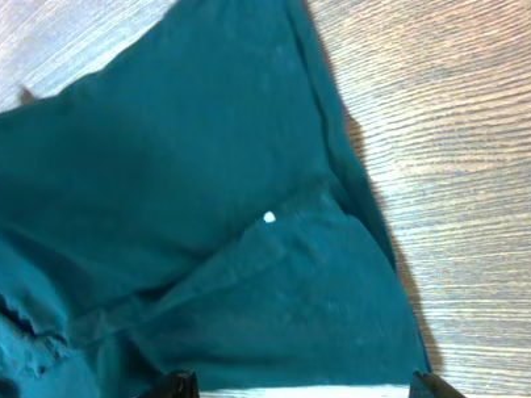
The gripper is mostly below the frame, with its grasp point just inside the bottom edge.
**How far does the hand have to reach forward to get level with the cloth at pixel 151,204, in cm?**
~23.0 centimeters

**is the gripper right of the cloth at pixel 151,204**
Yep

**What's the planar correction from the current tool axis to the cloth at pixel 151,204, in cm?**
Left: 11.6 centimeters, then down: 4.1 centimeters

